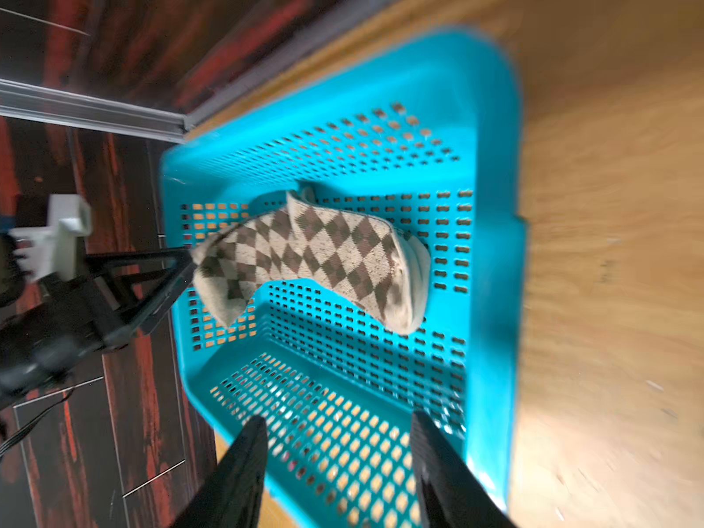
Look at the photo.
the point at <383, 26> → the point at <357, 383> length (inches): 11.4
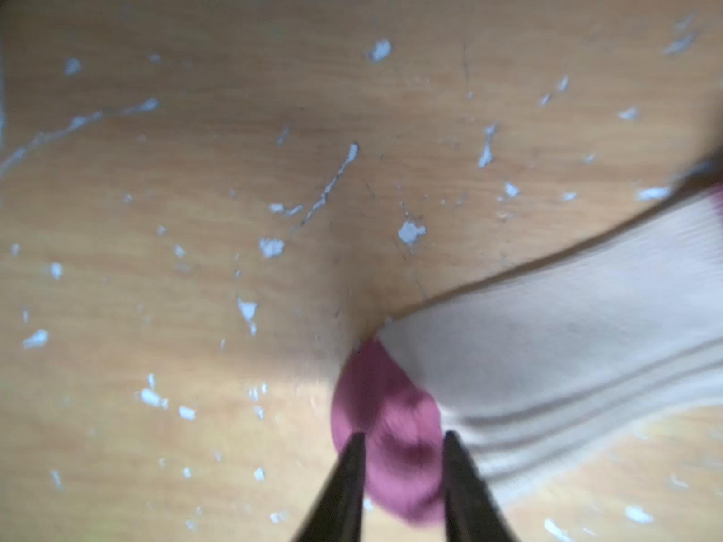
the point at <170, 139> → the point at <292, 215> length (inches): 1.8
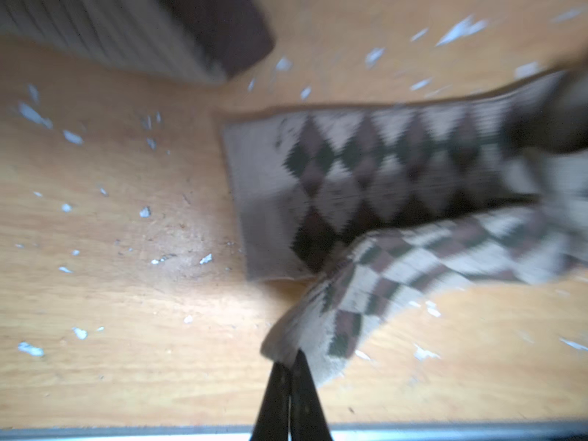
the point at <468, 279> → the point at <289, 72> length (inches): 6.1
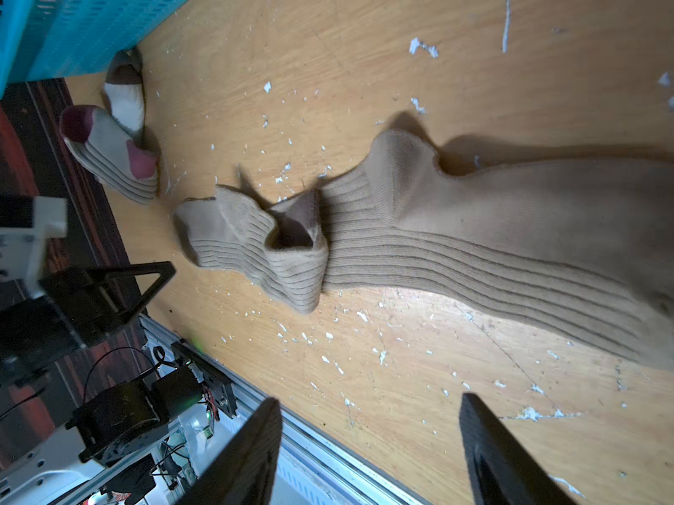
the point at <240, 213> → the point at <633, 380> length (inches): 11.0
